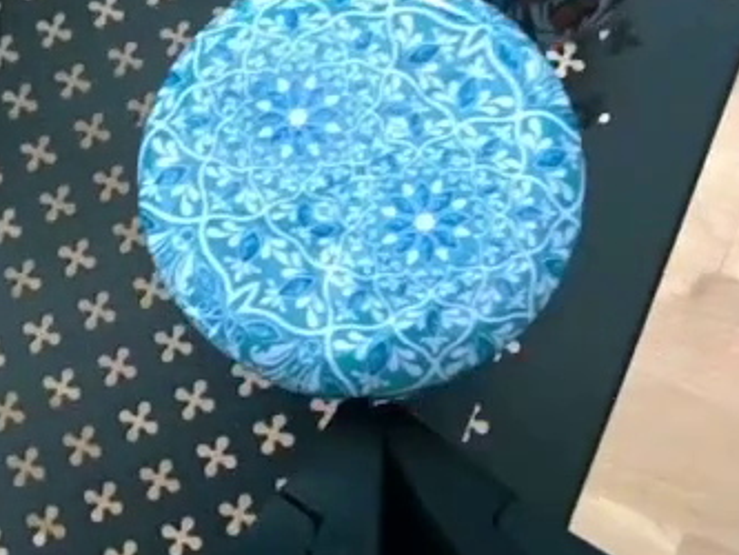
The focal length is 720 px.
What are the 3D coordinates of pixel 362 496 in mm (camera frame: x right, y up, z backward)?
(-1, -23, -74)

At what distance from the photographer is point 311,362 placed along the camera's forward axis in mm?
95

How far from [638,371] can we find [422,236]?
0.203m

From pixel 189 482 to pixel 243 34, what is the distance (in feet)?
0.256

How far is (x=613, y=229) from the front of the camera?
0.139 m

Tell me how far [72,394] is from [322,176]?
0.068 m

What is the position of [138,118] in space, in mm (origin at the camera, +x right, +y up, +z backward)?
(-45, 31, -139)

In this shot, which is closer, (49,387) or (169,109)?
(169,109)

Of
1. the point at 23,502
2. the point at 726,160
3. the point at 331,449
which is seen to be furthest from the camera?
the point at 726,160

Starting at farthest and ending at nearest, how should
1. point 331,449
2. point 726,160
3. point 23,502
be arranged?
point 726,160, point 23,502, point 331,449

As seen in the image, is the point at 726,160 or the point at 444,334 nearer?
the point at 444,334

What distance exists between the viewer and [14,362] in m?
0.130

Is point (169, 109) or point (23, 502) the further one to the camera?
point (23, 502)

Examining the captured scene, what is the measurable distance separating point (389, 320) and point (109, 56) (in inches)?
3.40

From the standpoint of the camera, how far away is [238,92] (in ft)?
0.328

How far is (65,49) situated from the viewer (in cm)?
14.1

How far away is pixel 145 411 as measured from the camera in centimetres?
13.0

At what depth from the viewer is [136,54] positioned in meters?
0.141

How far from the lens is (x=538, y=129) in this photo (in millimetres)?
101

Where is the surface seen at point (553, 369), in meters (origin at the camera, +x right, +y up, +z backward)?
(0.034, -0.017, -0.135)

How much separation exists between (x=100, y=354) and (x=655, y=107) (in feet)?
0.377

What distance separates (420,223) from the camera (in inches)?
3.84

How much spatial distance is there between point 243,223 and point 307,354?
0.065 ft
